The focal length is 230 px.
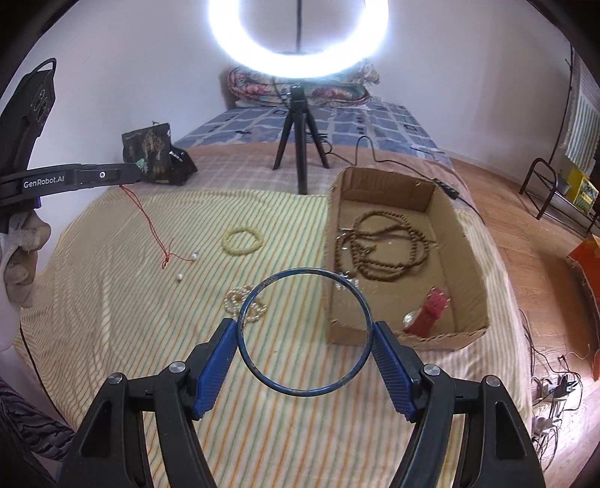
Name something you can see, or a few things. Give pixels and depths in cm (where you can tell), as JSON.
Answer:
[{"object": "blue bangle", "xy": [305, 332]}, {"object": "striped blanket", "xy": [150, 300], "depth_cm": 25.9}]

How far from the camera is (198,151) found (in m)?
0.57

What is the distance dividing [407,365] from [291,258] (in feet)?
0.77

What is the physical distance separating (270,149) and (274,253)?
1.194 feet

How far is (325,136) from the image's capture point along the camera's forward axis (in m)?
0.65

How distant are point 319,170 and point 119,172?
0.40m

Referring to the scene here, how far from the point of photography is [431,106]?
1.15 metres

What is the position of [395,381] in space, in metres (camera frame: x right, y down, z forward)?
(0.036, 0.046, 0.075)

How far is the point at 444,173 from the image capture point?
1.588ft

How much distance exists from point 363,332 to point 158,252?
31.7 cm

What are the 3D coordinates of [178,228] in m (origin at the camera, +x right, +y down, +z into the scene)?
(-0.210, -0.056, 0.349)

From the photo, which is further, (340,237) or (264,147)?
(264,147)

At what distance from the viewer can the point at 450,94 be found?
102.2 cm

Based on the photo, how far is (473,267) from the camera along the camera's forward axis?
212 millimetres

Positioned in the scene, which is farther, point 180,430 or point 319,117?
point 319,117

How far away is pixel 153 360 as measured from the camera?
20.8 centimetres

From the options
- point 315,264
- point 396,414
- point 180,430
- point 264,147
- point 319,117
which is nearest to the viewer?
point 180,430

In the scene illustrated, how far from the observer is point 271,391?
0.20 meters
